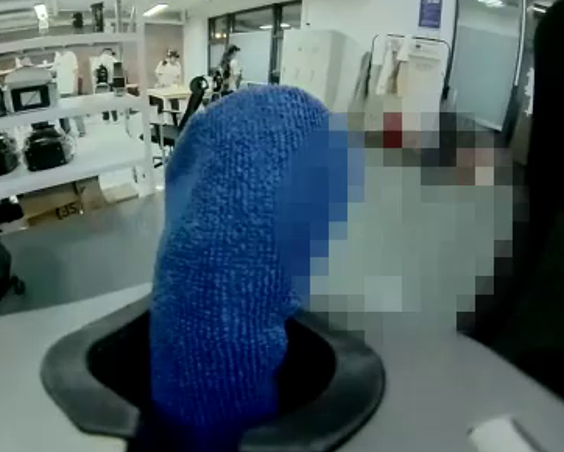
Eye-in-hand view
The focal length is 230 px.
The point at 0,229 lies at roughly 97 centimeters from the camera.
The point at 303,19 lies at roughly 318 centimeters from the camera.
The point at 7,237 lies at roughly 89 centimeters from the camera.
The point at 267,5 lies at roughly 367 centimeters from the camera.
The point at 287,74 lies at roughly 344 centimeters from the camera.
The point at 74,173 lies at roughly 106 centimeters from the camera.
